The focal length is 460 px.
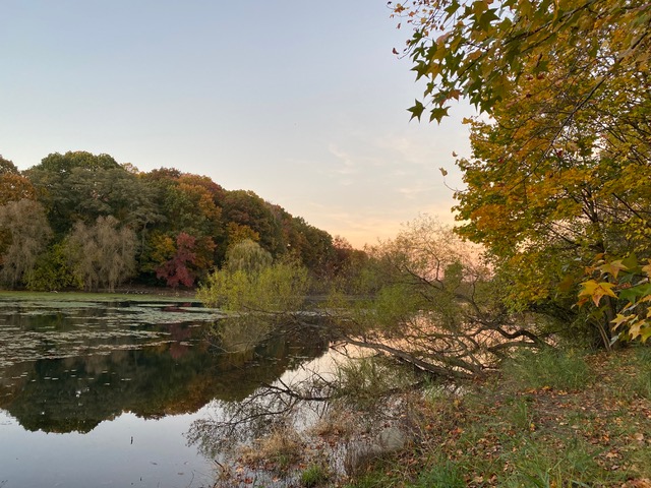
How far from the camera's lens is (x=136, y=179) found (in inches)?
2153

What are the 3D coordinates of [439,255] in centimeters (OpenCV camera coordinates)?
(343, 35, 1388)

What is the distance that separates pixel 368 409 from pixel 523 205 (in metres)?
5.44

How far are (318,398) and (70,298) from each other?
3398 cm

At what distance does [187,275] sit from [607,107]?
162 ft

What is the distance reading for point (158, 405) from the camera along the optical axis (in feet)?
38.0

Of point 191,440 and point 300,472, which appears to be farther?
point 191,440

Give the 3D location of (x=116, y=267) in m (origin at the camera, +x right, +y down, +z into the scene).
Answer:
(-19.60, 2.24, 43.38)

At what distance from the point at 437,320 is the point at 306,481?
7.40 metres

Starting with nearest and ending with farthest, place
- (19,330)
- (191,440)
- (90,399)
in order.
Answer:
(191,440) → (90,399) → (19,330)

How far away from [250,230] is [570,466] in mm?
55569

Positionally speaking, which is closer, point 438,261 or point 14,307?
point 438,261

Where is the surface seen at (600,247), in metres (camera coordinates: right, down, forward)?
(5.96, 0.08, 10.02)

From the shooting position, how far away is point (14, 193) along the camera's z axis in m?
43.8

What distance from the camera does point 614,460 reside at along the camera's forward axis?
15.0ft

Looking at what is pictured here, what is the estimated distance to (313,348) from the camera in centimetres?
1916

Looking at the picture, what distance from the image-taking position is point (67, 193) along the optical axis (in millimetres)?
50438

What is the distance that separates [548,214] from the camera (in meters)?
9.52

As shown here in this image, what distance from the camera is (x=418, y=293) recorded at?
42.8ft

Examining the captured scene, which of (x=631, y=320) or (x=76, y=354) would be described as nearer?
(x=631, y=320)

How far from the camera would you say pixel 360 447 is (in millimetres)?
7859

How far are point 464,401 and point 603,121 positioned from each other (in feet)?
18.5

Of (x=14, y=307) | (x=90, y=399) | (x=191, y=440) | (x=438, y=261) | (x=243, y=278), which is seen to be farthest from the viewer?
(x=14, y=307)
